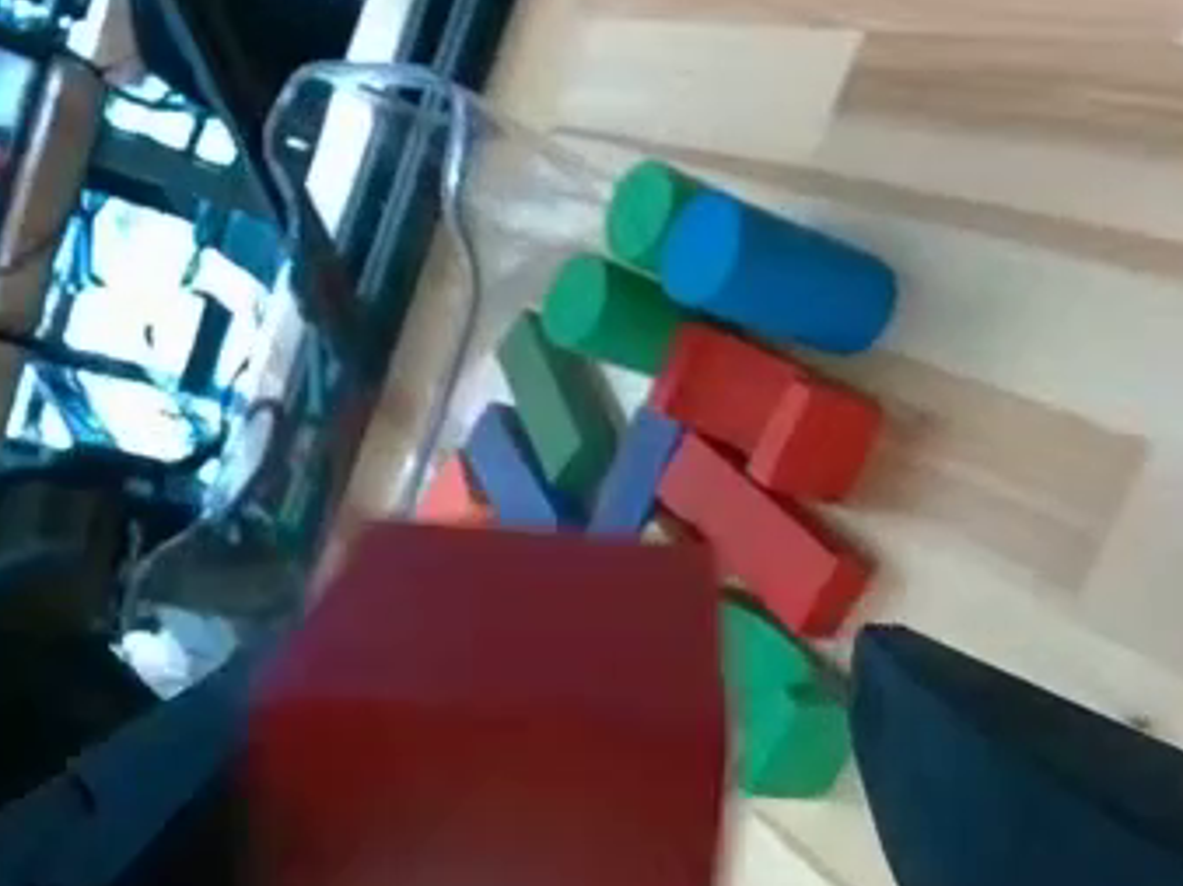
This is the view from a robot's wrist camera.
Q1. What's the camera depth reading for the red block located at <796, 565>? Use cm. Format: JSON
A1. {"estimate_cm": 30.7}

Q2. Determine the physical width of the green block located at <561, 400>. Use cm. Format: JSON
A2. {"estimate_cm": 3.2}

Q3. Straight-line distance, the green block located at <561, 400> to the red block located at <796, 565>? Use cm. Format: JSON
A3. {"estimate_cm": 12.3}

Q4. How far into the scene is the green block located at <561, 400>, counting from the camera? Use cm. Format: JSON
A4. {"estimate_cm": 40.3}

